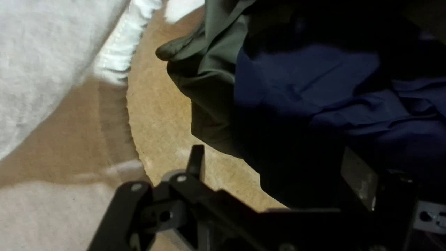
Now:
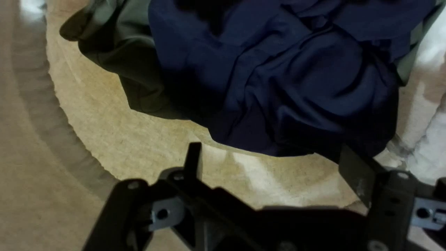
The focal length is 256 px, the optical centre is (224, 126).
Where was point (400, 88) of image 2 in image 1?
out of view
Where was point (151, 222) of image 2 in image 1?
on the gripper
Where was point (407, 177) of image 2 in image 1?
on the gripper
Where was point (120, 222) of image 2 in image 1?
on the gripper
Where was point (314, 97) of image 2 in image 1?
hidden
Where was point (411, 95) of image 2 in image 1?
out of view
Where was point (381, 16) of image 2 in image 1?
out of view
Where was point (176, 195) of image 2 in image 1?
on the gripper
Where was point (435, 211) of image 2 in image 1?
on the gripper
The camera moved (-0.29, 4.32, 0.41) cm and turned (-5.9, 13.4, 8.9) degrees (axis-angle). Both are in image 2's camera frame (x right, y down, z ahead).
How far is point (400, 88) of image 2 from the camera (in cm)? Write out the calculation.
Match in image 1: out of view, so can't triangulate
Estimated depth ≈ 24.8 cm
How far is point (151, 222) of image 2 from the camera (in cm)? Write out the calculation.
Match in image 1: it moves with the camera, so can't triangulate
Estimated depth ≈ 11.3 cm
